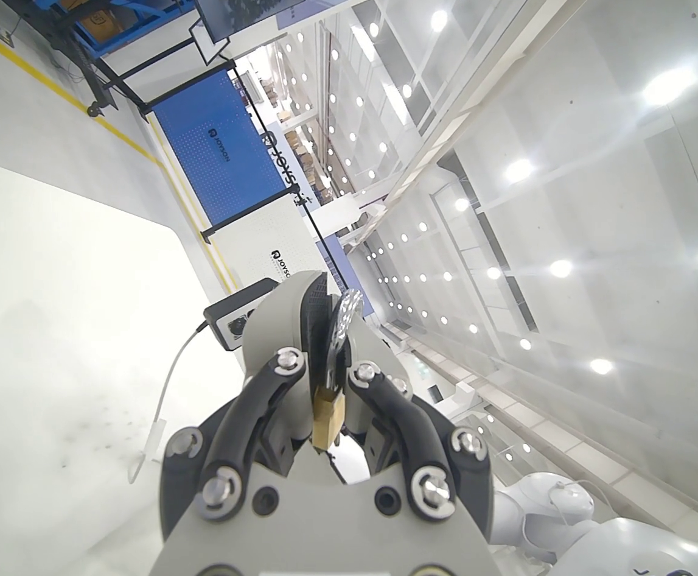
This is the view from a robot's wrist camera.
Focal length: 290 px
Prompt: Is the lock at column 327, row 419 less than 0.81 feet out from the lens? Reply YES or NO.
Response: YES.

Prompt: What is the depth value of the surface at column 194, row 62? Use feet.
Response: 8.3 feet.

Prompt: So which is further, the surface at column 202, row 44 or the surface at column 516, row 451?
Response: The surface at column 516, row 451.

